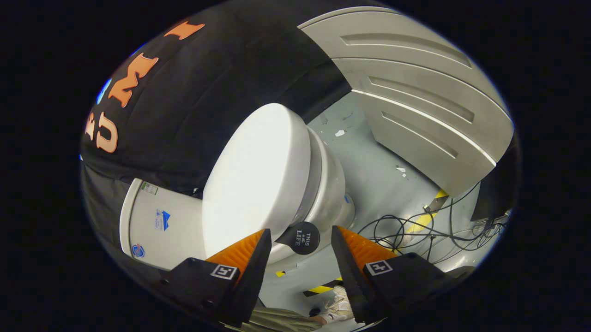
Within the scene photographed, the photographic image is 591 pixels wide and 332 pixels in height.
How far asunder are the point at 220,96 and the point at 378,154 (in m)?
0.872

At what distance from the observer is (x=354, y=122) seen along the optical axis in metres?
0.698

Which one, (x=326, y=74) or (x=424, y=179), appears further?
(x=326, y=74)

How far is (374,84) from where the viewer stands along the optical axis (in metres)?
0.233

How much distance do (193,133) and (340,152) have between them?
87.5 cm

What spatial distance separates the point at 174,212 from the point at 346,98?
3.558ft

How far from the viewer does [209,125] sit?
0.772 metres

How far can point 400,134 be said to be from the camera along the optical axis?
1.083 ft

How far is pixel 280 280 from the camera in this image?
522 millimetres

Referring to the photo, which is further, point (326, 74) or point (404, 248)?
point (326, 74)

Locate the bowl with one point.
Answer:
(330, 186)

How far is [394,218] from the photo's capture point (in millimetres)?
414

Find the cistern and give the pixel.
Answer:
(159, 226)

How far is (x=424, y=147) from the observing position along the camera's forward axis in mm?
264

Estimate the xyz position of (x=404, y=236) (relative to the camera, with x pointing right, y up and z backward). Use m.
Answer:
(0.331, -0.234, -0.349)

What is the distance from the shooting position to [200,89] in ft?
1.836

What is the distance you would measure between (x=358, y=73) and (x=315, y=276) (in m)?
0.756

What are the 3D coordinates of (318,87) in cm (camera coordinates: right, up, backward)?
(12.6, 64.5, -85.6)

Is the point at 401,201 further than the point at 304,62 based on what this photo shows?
No
